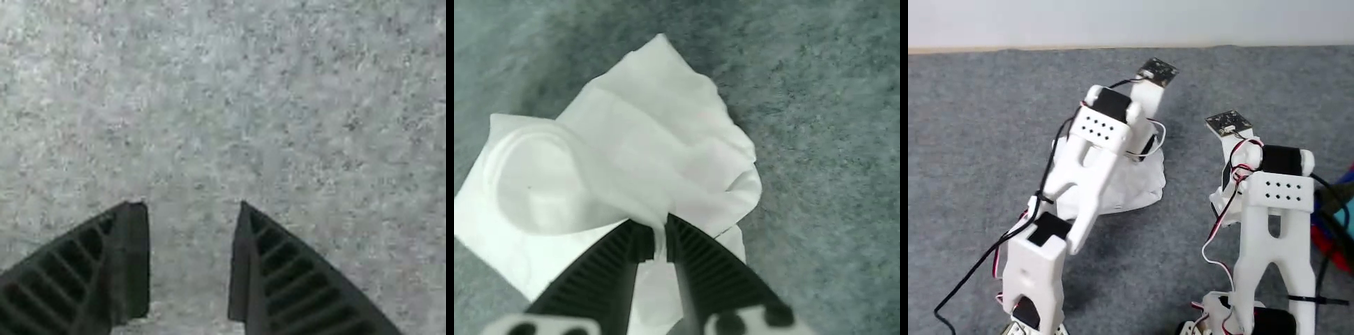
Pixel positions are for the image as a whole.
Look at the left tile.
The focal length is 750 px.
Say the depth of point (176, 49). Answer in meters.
The range from the camera to point (176, 49) is 0.208 m.

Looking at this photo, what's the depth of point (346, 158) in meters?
The distance from the camera to point (346, 158) is 0.225 m.

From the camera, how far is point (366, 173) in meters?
The camera depth at point (366, 173) is 0.228 m.

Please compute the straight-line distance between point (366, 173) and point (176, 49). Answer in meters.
The distance from point (366, 173) to point (176, 49) is 0.068 m.

